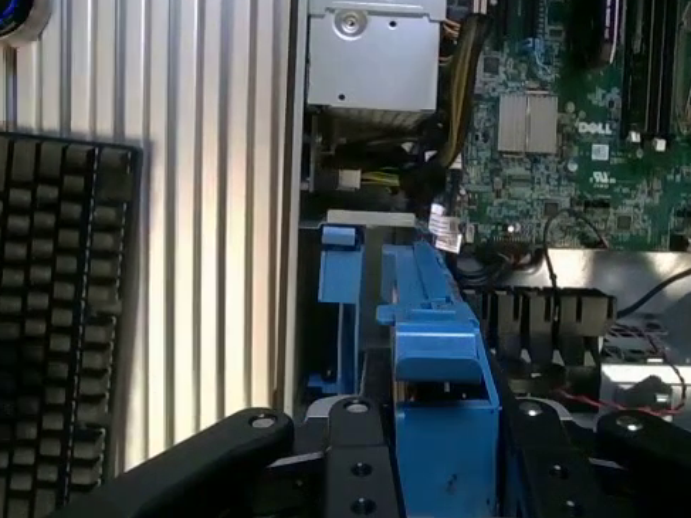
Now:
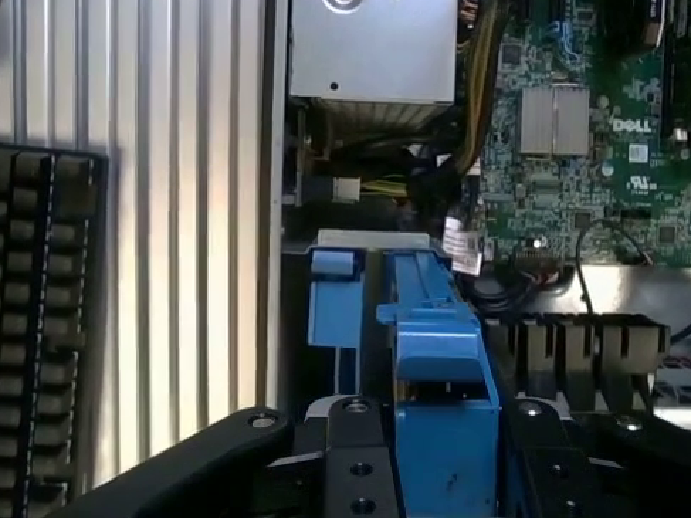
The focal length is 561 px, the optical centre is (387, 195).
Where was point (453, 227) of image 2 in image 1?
[438, 212]
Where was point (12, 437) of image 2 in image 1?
[61, 388]
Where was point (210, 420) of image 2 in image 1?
[227, 379]
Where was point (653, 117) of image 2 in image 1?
[613, 121]
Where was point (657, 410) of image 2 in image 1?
[604, 367]
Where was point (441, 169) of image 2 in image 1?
[429, 164]
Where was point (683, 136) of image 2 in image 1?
[637, 138]
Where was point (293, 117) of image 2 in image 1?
[308, 120]
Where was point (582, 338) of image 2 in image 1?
[543, 306]
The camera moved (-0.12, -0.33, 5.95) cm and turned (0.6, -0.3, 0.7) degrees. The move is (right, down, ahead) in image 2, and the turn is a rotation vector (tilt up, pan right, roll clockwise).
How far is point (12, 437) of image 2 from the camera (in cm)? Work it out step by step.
Same point in image 1: (61, 388)
Lens distortion: small
Corrected for the turn = (61, 388) rotated by (-0.6, 0.3, -0.7) degrees = (66, 398)
Disparity in x = 66 − 12 = 54 px
Pixels from centre = 66 − 387 = -321 px
Depth = (focal length × move right − pixels from centre × move ahead) / disparity = (561 × (-0.12) − (-321) × 5.95) / 54 = (-67.32 − (-1909.95)) / 54 = 1842.63 / 54 = 34.1 cm
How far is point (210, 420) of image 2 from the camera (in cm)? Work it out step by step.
Same point in image 1: (227, 379)
Lens distortion: small
Corrected for the turn = (227, 379) rotated by (-0.6, 0.3, -0.7) degrees = (232, 387)
Disparity in y = 387 − 420 = -33 px
Pixels from centre = 387 − 195 = 192 px
Depth = (focal length × move down − pixels from centre × move ahead) / disparity = (561 × (-0.33) − 192 × 5.95) / (-33) = (-185.13 − 1142.4) / (-33) = -1327.53 / (-33) = 40.2 cm
